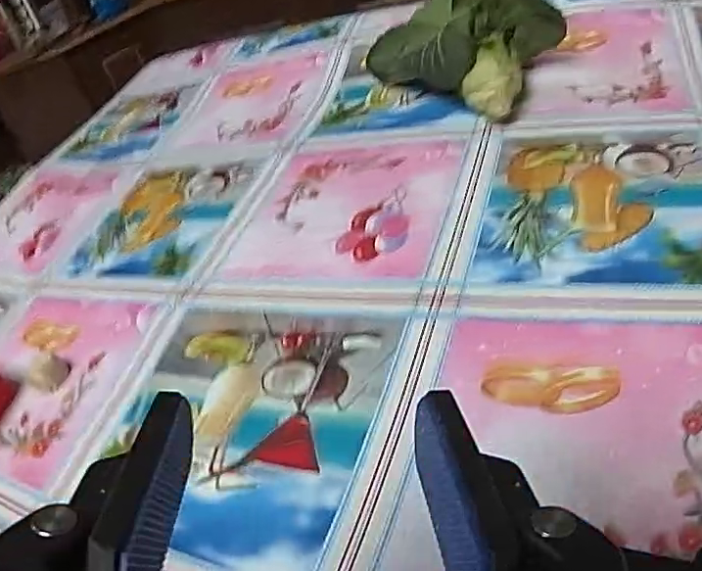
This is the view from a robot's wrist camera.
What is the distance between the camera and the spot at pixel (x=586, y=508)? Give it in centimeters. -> 17.8 cm
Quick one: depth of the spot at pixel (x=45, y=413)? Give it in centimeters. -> 28.8 cm
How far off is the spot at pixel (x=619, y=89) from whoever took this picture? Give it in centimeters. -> 35.4 cm
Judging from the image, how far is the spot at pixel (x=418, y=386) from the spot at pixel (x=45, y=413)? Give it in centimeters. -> 19.8 cm
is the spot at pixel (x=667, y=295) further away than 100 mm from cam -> Yes
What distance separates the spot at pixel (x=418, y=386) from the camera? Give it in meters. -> 0.237 m
